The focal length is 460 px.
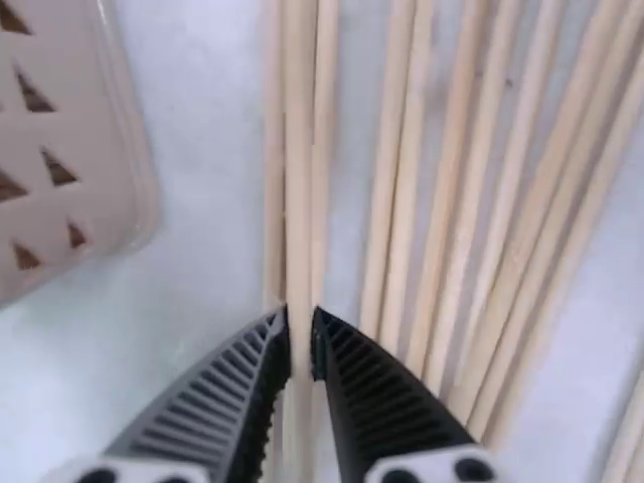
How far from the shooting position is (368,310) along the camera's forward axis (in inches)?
5.32

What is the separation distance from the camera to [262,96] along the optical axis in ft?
0.390

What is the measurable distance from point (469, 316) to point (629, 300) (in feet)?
0.142

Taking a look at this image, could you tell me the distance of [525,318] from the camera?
0.131m

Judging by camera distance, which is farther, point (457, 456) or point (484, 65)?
point (484, 65)

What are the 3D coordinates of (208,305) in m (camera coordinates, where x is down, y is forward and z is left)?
(0.021, 0.142, 0.032)

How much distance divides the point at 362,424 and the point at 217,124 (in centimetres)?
8.2

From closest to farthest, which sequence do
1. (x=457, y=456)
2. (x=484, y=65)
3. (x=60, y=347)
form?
(x=457, y=456) → (x=484, y=65) → (x=60, y=347)

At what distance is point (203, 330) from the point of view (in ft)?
0.475

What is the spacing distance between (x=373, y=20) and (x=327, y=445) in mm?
125

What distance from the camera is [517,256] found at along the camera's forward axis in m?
0.126

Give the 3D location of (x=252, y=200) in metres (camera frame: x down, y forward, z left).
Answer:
(-0.010, 0.129, 0.017)

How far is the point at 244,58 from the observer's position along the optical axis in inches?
4.59

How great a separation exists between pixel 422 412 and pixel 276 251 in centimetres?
6.0

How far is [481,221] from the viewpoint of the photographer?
0.410ft

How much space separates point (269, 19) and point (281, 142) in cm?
3.0

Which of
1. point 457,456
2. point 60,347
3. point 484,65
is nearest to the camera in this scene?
point 457,456

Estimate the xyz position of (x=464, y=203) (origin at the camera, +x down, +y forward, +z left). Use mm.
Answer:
(-9, 122, -41)

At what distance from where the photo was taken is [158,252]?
137mm

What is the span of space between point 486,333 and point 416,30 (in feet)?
0.279

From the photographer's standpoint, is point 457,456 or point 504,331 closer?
point 457,456

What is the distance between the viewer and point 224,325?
0.144 meters
